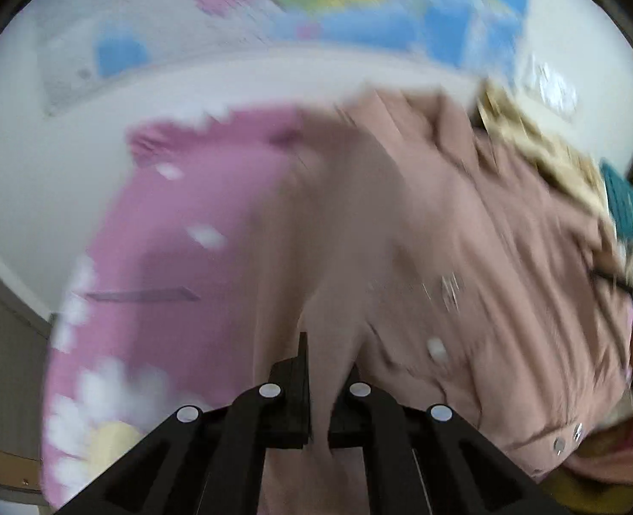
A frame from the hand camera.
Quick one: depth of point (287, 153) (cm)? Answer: 35.9
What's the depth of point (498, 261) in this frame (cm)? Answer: 22.8
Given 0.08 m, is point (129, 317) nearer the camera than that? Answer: no
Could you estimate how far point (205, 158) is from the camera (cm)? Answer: 34.4
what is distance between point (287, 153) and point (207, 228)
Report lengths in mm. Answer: 173
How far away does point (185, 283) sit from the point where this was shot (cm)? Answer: 21.5
